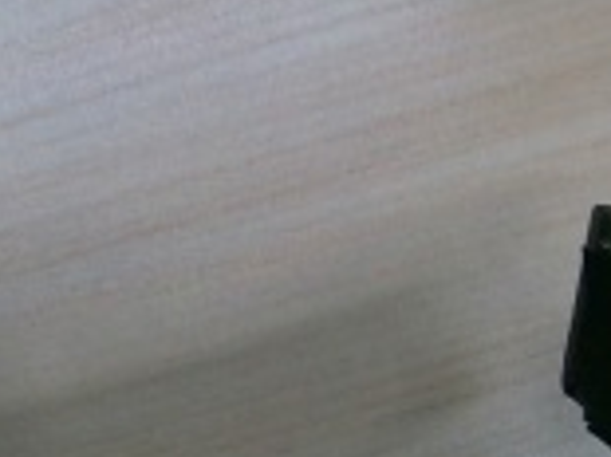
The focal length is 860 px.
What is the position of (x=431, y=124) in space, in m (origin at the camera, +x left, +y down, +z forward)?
(-0.017, -0.015, 0.126)

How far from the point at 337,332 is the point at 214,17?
4.7 cm

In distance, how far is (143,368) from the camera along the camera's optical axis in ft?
0.36

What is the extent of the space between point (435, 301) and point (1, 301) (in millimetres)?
58

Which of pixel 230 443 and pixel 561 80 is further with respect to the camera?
pixel 561 80

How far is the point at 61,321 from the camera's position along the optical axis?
0.11m

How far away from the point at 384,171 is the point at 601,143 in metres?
0.03

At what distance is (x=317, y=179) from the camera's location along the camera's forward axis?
0.12 m

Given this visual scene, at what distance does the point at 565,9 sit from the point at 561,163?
24 millimetres

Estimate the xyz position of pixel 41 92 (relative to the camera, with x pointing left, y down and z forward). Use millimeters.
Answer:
(37, -19, 114)

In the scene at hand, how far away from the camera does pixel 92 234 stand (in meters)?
0.11

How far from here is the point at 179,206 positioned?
0.380 ft

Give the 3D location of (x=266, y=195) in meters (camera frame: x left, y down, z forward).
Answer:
(0.006, -0.005, 0.119)

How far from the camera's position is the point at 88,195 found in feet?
0.37

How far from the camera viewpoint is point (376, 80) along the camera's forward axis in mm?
126

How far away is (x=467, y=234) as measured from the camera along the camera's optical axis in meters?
0.12

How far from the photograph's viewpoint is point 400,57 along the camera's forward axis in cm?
12.7

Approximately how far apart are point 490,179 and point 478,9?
1.00 inches

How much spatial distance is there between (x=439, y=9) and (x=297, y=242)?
0.135 ft
